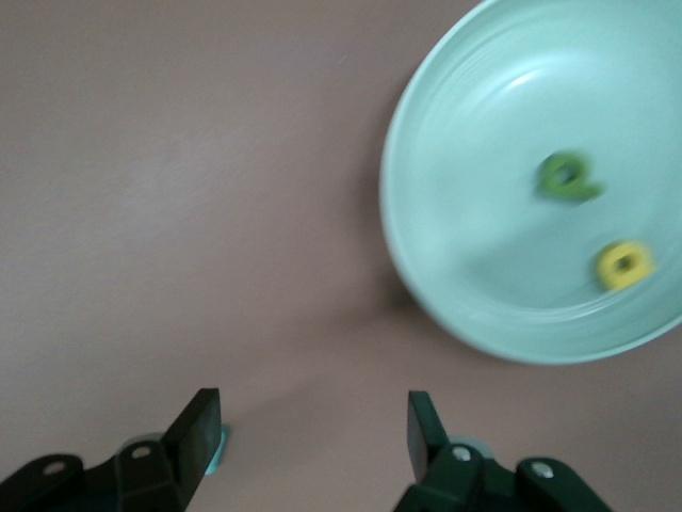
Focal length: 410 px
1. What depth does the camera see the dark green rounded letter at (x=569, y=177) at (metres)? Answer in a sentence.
The dark green rounded letter at (x=569, y=177) appears at a camera distance of 0.227 m.
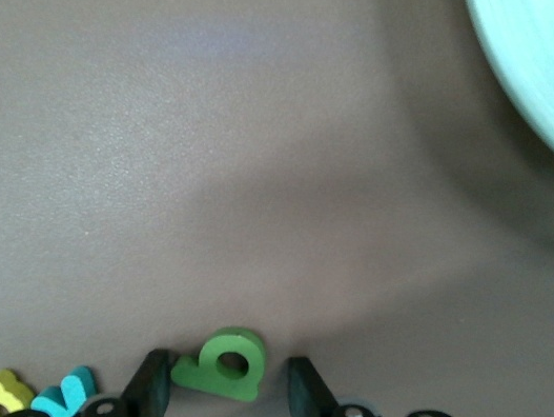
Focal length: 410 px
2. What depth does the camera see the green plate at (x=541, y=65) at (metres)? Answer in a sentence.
The green plate at (x=541, y=65) appears at a camera distance of 0.126 m.
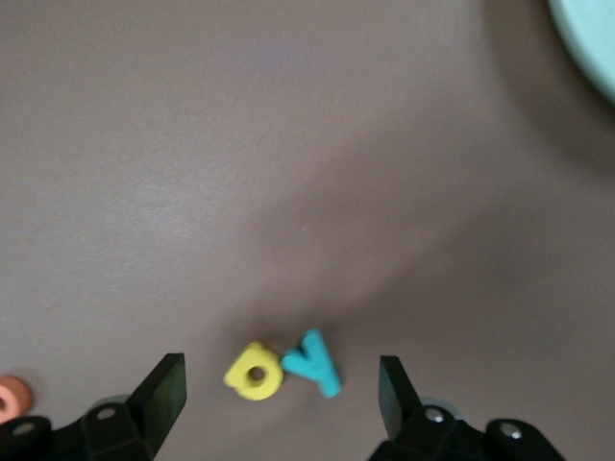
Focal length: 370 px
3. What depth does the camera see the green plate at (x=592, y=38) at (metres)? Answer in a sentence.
The green plate at (x=592, y=38) appears at a camera distance of 0.152 m.
